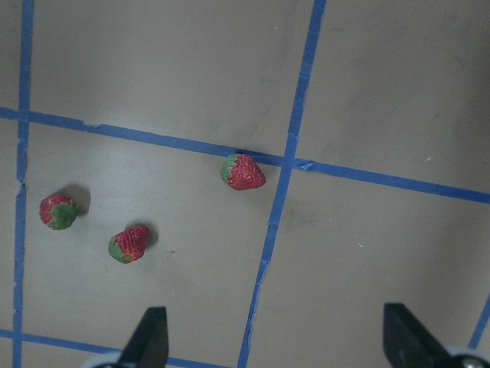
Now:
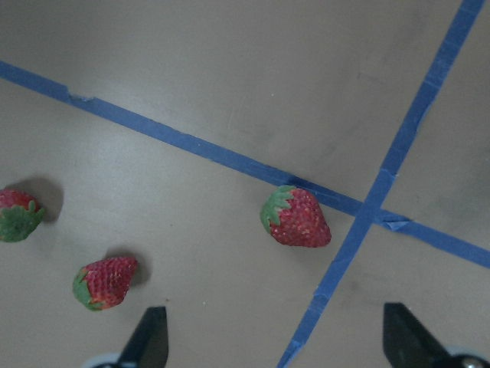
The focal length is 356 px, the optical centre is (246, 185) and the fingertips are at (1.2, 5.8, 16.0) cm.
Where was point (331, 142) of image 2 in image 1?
[255, 123]
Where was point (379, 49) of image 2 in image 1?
[269, 63]
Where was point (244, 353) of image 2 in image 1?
[232, 277]
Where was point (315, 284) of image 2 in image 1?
[267, 217]
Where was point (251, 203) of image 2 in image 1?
[214, 172]
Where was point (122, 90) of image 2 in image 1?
[119, 116]
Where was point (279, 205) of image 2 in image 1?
[230, 165]
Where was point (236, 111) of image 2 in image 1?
[193, 115]
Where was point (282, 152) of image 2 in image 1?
[227, 136]
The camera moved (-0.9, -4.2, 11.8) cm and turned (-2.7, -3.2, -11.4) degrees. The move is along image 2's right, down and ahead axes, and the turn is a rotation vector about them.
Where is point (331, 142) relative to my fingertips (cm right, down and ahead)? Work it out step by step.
Same point in image 1: (255, 123)
Lens distortion: small
With the camera's turn undone = (255, 123) rotated by (2.7, 3.2, 11.4) degrees = (289, 110)
Disparity in x = 289 - 331 = -42 px
Pixels from centre = 289 - 246 = 43 px
Depth = (focal length · move right - pixels from centre · move ahead) / disparity = (356 · (-0.9) - 43 · 11.8) / (-42) = (-320.4 - 507.4) / (-42) = -827.8 / (-42) = 19.7 cm
Right of the camera = (x - centre x) · depth / focal length = (331 - 246) · 19.7 / 356 = 4.7 cm
Down from the camera = (y - centre y) · depth / focal length = (142 - 185) · 19.7 / 356 = -2.4 cm
Offset = (right, down, depth) - fingertips = (4.7, -2.4, 19.7) - (1.2, 5.8, 16.0) = (3.5, -8.2, 3.7) cm
Is that point where the fingertips would close? no
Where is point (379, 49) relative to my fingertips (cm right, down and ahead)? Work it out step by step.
Same point in image 1: (269, 63)
Lens distortion: small
With the camera's turn undone = (269, 63) rotated by (2.7, 3.2, 11.4) degrees = (315, 52)
Disparity in x = 315 - 379 = -64 px
Pixels from centre = 315 - 246 = 69 px
Depth = (focal length · move right - pixels from centre · move ahead) / disparity = (356 · (-0.9) - 69 · 11.8) / (-64) = (-320.4 - 814.2) / (-64) = -1134.6 / (-64) = 17.7 cm
Right of the camera = (x - centre x) · depth / focal length = (379 - 246) · 17.7 / 356 = 6.6 cm
Down from the camera = (y - centre y) · depth / focal length = (49 - 185) · 17.7 / 356 = -6.8 cm
Offset = (right, down, depth) - fingertips = (6.6, -6.8, 17.7) - (1.2, 5.8, 16.0) = (5.4, -12.6, 1.7) cm
Is that point where the fingertips would close? no
